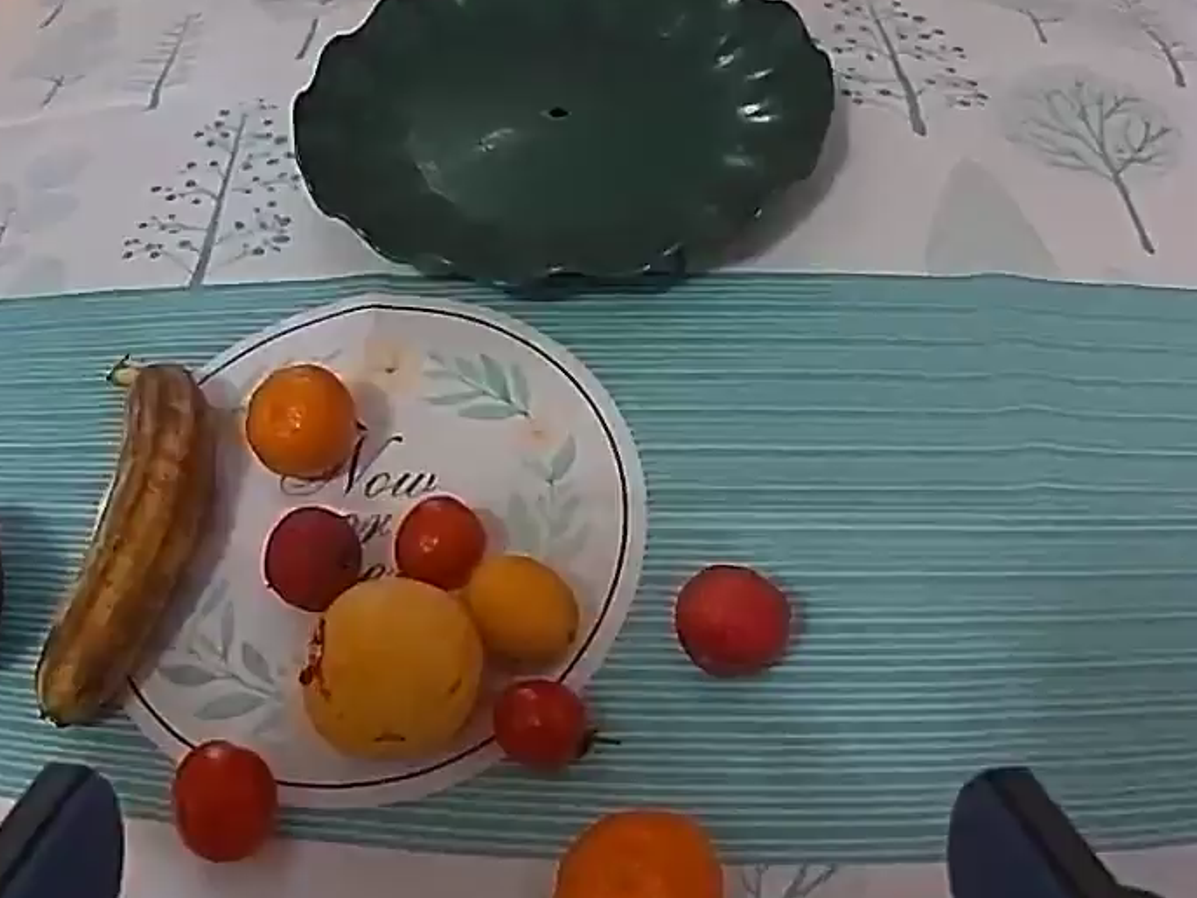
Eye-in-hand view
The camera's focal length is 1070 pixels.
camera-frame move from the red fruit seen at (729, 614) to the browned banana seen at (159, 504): 185 millimeters to the left, 31 millimeters up and 41 millimeters forward
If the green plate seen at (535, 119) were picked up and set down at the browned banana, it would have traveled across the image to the left.
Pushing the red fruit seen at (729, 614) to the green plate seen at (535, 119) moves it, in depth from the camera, farther
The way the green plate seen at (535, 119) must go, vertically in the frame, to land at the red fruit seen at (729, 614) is down.
